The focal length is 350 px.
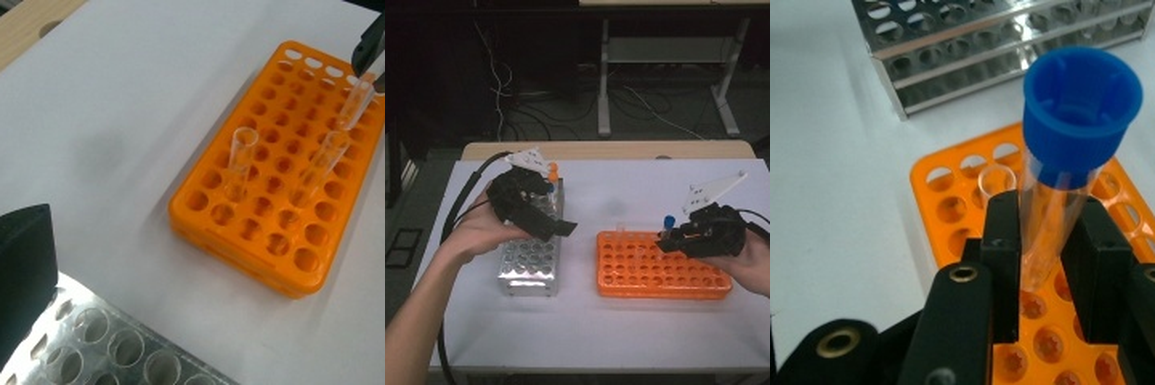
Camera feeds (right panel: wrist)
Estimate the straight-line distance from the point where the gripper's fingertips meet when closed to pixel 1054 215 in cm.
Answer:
4.2

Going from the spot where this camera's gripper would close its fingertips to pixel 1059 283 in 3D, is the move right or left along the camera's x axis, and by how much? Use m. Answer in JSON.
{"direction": "right", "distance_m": 0.030}

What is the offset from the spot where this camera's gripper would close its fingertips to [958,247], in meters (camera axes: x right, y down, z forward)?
(-0.025, 0.025, 0.092)

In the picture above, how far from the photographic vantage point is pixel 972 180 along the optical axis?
217 millimetres

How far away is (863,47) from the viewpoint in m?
0.356

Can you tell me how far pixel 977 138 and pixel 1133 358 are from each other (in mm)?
179

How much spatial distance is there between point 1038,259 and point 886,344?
0.043m

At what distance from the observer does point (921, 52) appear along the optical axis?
0.923 feet

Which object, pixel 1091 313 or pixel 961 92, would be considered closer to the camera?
pixel 1091 313

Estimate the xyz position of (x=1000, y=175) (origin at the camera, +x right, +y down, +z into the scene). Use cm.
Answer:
(2.4, -1.0, 21.6)

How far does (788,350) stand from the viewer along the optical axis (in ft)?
0.775

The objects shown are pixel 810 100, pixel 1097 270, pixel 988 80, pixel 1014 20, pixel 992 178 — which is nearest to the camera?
pixel 1097 270

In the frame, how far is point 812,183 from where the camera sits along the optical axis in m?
0.292

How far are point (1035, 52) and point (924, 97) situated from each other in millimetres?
105

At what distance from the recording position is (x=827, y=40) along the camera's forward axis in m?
0.366

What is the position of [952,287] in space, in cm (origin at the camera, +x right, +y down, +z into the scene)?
(-0.2, 1.8, 6.7)

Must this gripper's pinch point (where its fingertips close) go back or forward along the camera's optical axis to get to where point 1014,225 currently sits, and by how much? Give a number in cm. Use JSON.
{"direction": "back", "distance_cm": 2.8}

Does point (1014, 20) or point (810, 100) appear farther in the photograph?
point (810, 100)

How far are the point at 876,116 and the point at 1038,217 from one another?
0.882 ft

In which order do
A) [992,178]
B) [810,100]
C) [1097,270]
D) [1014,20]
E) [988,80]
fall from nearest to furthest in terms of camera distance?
[1097,270], [992,178], [1014,20], [988,80], [810,100]

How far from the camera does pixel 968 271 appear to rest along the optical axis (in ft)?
0.237

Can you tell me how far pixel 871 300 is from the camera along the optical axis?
0.243 metres

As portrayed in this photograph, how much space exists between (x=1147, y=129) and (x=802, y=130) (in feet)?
0.958

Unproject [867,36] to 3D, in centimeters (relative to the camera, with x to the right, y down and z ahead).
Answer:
(-6.6, -10.9, 25.2)

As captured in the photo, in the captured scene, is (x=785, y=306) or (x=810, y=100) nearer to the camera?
(x=785, y=306)

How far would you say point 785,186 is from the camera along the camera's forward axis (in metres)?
0.293
